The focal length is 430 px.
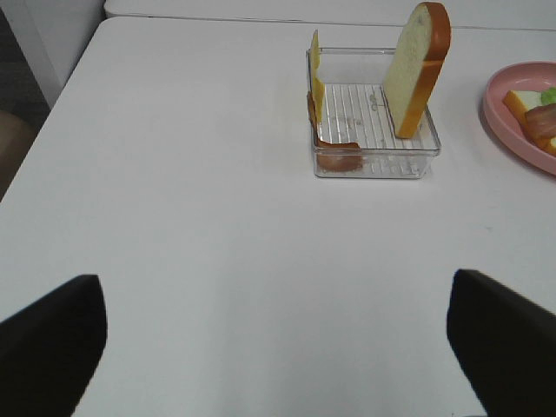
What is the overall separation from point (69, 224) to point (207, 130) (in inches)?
7.39

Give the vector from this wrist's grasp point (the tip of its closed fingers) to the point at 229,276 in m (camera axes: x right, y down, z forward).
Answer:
(-0.043, 0.049, 0.276)

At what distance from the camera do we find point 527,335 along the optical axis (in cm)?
8.8

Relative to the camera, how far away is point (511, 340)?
0.094 m

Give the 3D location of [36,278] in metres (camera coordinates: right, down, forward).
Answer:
(-0.216, 0.080, 0.390)

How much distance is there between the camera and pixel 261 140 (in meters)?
0.518

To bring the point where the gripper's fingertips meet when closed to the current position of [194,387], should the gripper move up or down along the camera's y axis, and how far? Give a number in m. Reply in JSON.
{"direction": "down", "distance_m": 0.121}

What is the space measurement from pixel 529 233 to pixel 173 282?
1.168 ft

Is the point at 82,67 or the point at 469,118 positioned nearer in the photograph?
the point at 469,118

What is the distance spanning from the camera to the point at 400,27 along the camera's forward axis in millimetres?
696

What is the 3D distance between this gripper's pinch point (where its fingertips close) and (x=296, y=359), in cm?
25.3

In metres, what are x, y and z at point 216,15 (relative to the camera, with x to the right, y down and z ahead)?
(-0.098, -0.285, 0.706)

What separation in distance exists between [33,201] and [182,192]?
5.94 inches

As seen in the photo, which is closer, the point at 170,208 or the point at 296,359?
the point at 296,359

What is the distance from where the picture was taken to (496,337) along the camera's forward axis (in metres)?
0.099

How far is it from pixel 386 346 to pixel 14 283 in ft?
1.081

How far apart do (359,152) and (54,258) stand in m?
0.317

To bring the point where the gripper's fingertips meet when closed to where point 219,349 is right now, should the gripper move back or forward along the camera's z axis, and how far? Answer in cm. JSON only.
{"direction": "forward", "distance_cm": 23.2}

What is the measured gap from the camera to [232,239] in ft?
1.391

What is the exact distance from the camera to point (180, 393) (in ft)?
1.086

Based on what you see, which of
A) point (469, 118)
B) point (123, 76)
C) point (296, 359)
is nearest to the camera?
point (296, 359)

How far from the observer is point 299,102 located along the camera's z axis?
1.858 ft

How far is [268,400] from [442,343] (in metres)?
0.152

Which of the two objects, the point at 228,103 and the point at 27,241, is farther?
the point at 228,103

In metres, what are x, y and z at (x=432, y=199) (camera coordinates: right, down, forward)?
(0.168, 0.011, 0.465)

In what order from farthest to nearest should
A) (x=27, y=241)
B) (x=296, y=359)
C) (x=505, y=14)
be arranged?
(x=505, y=14), (x=27, y=241), (x=296, y=359)

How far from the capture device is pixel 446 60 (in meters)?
0.638
